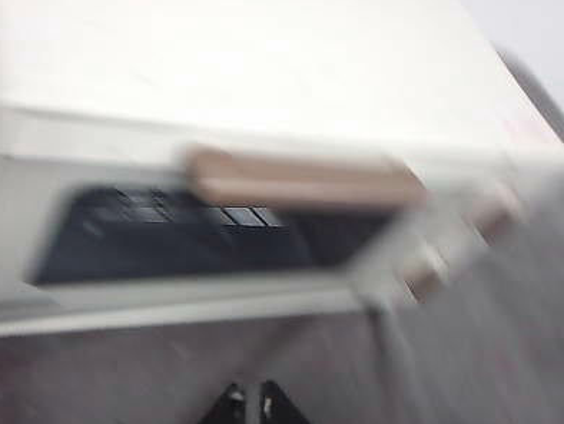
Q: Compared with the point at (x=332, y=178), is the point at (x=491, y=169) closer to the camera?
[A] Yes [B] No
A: B
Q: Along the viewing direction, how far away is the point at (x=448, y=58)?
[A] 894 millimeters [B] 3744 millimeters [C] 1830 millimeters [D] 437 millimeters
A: D
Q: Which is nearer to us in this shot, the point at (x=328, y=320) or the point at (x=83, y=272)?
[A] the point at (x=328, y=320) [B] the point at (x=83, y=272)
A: B
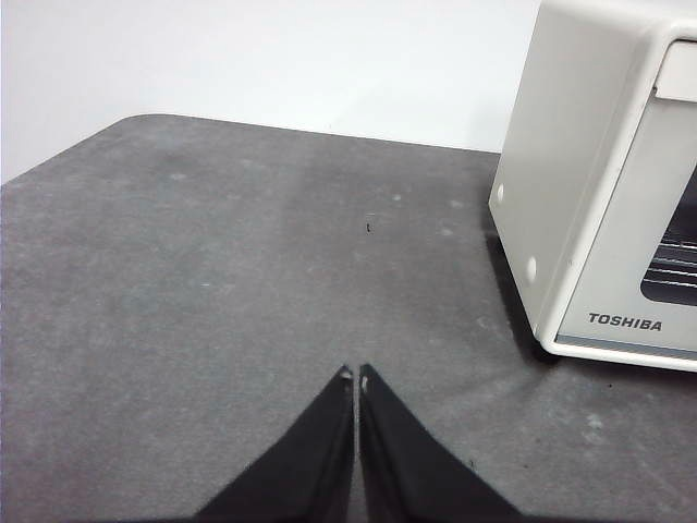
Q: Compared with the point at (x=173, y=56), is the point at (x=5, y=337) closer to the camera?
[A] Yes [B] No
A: A
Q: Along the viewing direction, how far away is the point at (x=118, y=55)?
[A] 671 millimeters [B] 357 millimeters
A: A
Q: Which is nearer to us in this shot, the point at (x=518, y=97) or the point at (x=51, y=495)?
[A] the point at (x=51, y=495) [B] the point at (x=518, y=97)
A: A
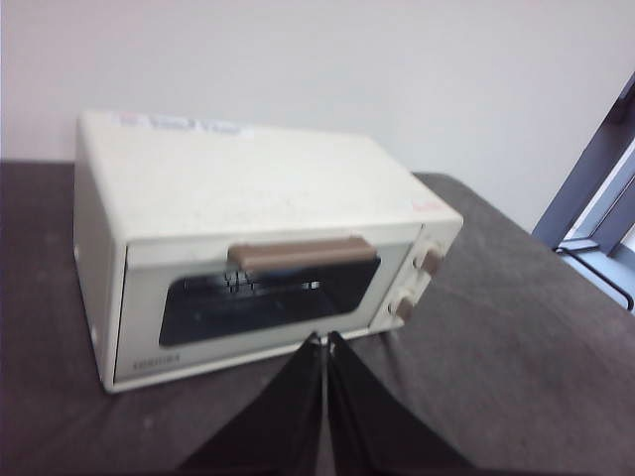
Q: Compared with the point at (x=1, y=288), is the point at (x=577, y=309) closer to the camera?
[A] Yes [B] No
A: B
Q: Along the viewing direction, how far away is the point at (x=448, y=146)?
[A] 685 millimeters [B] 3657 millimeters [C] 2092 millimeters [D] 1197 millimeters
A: D
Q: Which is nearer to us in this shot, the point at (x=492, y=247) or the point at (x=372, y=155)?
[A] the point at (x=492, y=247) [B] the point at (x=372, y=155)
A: B
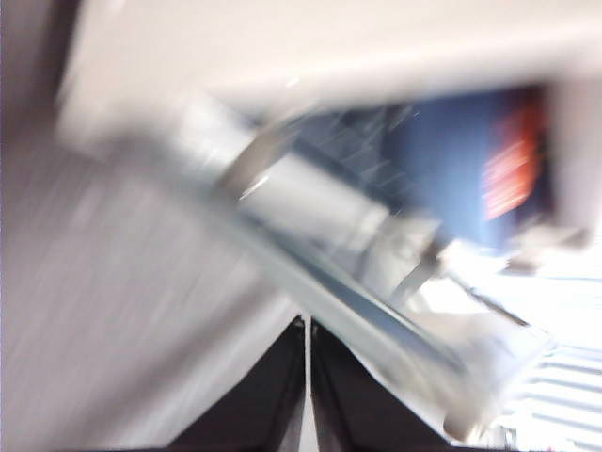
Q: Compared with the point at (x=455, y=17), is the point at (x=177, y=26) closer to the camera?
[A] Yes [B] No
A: B
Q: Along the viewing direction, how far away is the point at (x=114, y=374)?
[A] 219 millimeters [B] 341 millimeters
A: A
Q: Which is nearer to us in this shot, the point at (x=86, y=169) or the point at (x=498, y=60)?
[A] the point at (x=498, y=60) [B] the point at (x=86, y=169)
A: A
